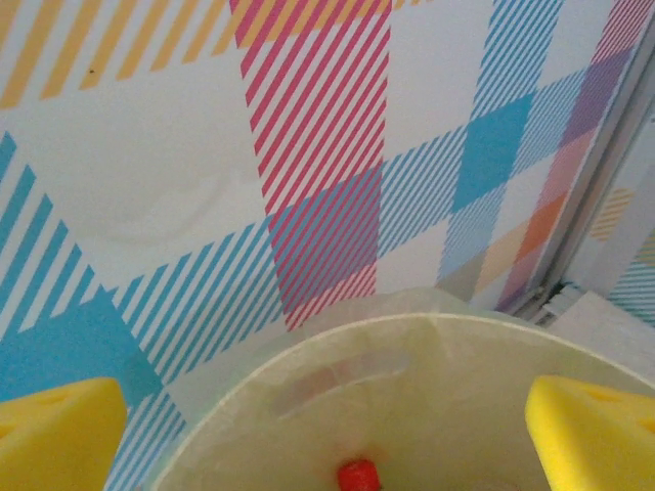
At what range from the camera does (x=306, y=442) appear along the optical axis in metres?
0.251

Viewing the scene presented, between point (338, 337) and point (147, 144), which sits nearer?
point (147, 144)

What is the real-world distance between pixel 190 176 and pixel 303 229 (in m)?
0.082

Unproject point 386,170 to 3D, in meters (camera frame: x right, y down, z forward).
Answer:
(0.042, -0.050, 0.264)

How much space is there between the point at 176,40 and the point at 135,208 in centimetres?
7.0

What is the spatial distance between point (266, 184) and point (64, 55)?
0.333ft

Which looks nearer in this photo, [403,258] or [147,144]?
[147,144]

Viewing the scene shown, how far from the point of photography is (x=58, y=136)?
14.1 centimetres

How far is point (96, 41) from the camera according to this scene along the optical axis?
5.25 inches

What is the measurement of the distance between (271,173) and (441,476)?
0.789 ft

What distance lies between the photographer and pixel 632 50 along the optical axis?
408mm

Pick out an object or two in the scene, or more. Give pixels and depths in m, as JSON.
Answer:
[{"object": "plaid wall", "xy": [307, 153], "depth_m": 0.215}, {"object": "red cap", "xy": [357, 476], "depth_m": 0.286}, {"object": "bin", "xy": [409, 332], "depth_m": 0.219}]

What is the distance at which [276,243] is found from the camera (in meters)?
0.237

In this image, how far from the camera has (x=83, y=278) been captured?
17.5 centimetres

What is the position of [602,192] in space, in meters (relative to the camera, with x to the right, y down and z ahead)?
(0.366, -0.071, 0.519)

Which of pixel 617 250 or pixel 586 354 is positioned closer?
pixel 586 354

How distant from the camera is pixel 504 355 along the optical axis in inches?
8.48

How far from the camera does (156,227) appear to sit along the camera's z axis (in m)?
0.183
